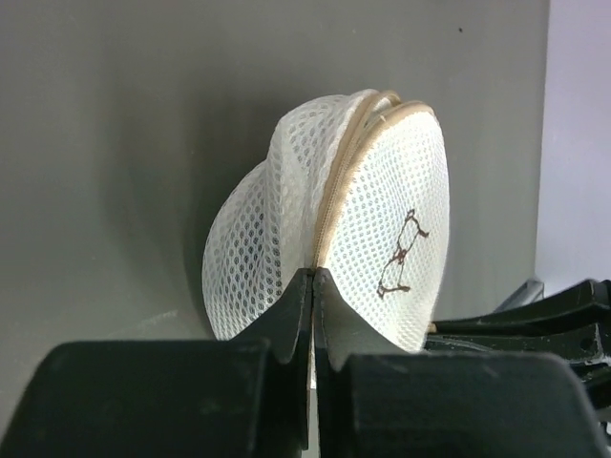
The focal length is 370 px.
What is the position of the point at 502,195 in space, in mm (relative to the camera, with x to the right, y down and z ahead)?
(280, -50, 540)

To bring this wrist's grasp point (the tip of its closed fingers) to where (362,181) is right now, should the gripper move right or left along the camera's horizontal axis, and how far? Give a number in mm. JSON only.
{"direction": "right", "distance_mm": 25}

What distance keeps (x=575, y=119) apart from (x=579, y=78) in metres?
0.067

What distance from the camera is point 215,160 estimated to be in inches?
8.46

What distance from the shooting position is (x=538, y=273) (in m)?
0.748

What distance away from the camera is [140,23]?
0.587ft

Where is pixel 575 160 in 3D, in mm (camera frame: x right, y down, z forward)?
(470, -122, 654)

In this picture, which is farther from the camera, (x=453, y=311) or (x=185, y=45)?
(x=453, y=311)

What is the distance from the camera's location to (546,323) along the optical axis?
0.781ft

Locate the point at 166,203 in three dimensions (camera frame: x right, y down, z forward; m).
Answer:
(-0.077, -0.014, 0.198)

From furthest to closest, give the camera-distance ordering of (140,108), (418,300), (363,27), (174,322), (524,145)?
(524,145), (363,27), (418,300), (174,322), (140,108)

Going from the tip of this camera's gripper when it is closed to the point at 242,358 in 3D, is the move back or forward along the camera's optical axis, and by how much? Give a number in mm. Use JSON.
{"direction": "back", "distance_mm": 115}

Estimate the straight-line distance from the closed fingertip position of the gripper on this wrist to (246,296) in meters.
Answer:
0.048

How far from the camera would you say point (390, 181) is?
0.208 metres

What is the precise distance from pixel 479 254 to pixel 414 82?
268mm

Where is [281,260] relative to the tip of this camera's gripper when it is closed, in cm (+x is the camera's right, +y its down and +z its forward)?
(-1.3, -0.6, 1.1)

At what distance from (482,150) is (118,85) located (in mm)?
432

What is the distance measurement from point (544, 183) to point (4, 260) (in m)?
0.791

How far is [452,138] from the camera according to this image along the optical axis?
16.20 inches

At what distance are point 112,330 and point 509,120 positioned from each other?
555 millimetres

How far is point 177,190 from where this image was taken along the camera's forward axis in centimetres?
20.1

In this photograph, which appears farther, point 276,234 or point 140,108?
point 140,108

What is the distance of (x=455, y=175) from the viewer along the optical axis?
429 mm

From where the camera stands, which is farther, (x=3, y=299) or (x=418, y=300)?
(x=418, y=300)

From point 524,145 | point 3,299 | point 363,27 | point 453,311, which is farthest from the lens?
point 524,145

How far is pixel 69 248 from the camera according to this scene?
169 millimetres

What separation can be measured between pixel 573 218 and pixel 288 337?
2.534ft
